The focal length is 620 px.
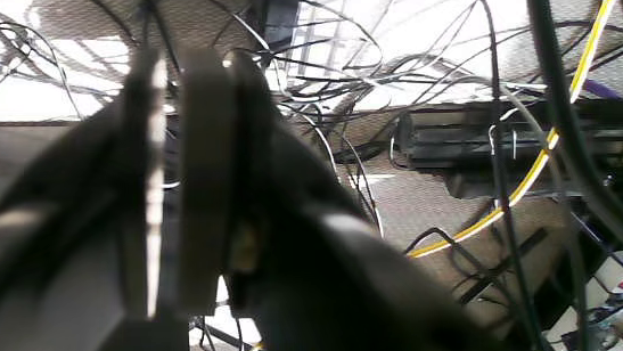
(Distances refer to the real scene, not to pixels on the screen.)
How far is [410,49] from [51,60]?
0.421 meters

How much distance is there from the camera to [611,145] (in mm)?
954

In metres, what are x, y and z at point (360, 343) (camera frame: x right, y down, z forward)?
(0.005, 0.018, 0.072)

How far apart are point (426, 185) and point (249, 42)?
1.288 ft

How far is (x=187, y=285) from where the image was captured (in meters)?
0.099

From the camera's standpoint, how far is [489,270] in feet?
3.696

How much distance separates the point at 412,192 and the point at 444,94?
0.622 feet

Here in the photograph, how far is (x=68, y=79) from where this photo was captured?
69.0 centimetres

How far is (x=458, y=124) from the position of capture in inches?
34.58

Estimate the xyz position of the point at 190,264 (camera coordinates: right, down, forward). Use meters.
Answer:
(-0.019, 0.014, 0.098)

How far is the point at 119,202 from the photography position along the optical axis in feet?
0.290

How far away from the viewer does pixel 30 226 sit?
7.3 centimetres

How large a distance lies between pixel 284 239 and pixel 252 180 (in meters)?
0.012

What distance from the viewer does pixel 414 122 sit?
86.6 cm

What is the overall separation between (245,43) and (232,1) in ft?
0.185

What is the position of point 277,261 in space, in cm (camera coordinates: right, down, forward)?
(-0.5, 1.2, 9.1)

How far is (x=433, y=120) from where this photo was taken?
34.14 inches
